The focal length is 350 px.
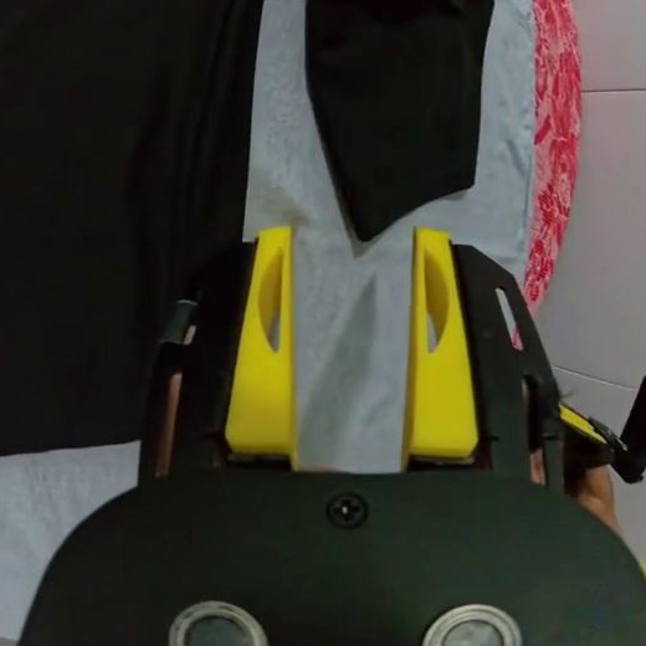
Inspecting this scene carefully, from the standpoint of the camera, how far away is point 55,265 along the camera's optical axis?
118mm

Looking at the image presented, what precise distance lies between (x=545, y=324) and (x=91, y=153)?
0.799 meters

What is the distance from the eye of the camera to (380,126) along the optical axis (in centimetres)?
18.3

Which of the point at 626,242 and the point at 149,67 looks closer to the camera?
the point at 149,67

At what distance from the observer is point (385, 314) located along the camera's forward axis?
24.8cm

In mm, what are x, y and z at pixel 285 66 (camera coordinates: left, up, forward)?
(22, 127, 145)

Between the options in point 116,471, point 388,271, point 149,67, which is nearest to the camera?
point 149,67

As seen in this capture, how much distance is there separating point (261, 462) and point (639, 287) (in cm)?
73.6

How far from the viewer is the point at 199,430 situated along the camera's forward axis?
71mm

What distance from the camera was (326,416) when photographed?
9.46 inches

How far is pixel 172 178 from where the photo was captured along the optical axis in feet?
0.437

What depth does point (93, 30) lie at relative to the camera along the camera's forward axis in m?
0.089

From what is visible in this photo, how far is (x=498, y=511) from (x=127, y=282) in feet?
0.488

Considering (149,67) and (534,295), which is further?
(534,295)

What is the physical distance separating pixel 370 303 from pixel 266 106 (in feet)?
0.459

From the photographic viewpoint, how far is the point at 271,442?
0.231 ft

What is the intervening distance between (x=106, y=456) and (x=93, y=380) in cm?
4.3

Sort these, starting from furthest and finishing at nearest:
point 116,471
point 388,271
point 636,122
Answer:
point 636,122, point 388,271, point 116,471

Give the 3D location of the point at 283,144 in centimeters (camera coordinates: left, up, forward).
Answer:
(2.1, 8.8, 16.1)

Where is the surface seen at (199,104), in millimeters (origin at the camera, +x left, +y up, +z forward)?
(56, 91, 127)

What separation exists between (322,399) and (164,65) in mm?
207

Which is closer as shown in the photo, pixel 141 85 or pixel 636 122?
pixel 141 85

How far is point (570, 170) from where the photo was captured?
48.8 cm
